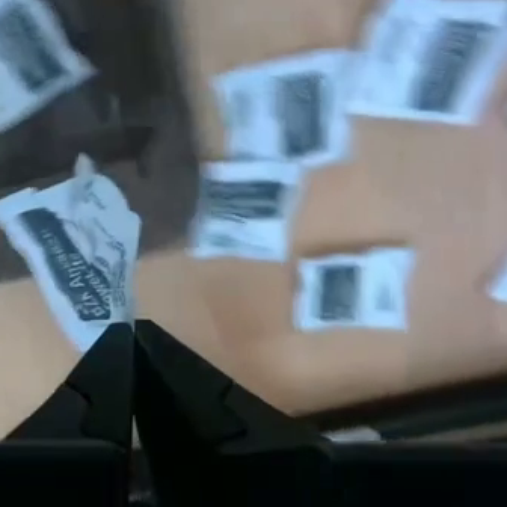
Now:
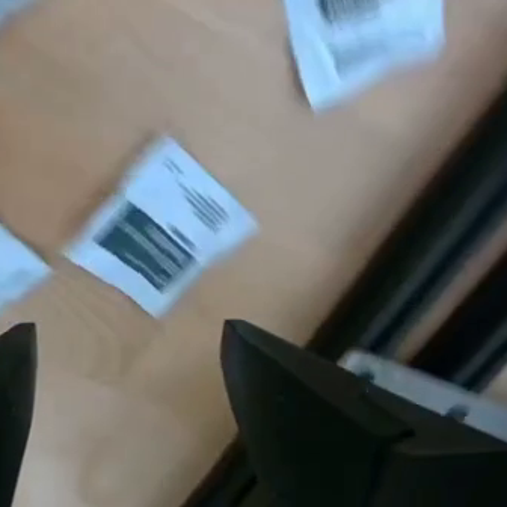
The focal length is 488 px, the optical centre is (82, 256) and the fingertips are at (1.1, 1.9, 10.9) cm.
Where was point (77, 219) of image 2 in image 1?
[325, 249]
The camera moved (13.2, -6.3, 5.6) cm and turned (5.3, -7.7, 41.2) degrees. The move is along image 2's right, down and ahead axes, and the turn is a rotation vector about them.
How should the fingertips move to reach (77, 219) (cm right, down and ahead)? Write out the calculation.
Match in image 1: (325, 249)
Lens distortion: small
With the camera's turn undone = (325, 249) rotated by (-5.3, 7.7, -41.2) degrees = (349, 100)
Shift in x = 349 - 77 = 272 px
Pixels from centre = 349 - 82 = 267 px
Depth = (focal length * move right - pixels from centre * move ahead) / shift = (488 * 13.2 - 267 * 5.6) / 272 = (6441.6 - 1495.2) / 272 = 4946.4 / 272 = 18.2 cm
Right of the camera = (x - centre x) * depth / focal length = (77 - 82) * 18.2 / 488 = -0.2 cm
Down from the camera = (y - centre y) * depth / focal length = (219 - 256) * 18.2 / 488 = -1.4 cm
From the fingertips = (right, down, depth) - fingertips = (-0.2, -1.4, 18.2) - (1.1, 1.9, 10.9) = (-1.3, -3.3, 7.3) cm
Between the fingers? no
